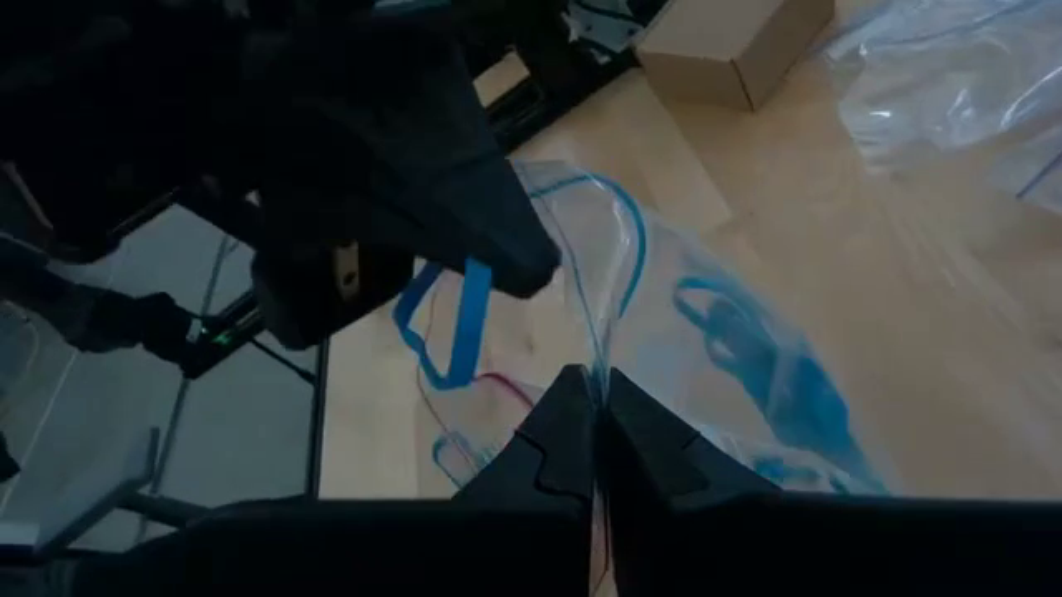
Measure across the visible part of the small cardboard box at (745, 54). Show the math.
True size ≈ 12.3 cm
Edge pixels: (638, 54), (803, 54)
Apparent size = 803 - 638 = 165 px
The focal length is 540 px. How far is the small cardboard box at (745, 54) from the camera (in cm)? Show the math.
Depth = focal length * true size / apparent size = 540 * 12.3 / 165 = 40.3 cm
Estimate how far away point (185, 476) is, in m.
1.979
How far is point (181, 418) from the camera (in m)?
2.230
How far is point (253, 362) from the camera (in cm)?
211.5
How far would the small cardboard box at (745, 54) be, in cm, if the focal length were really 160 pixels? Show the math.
Depth = focal length * true size / apparent size = 160 * 12.3 / 165 = 11.9 cm
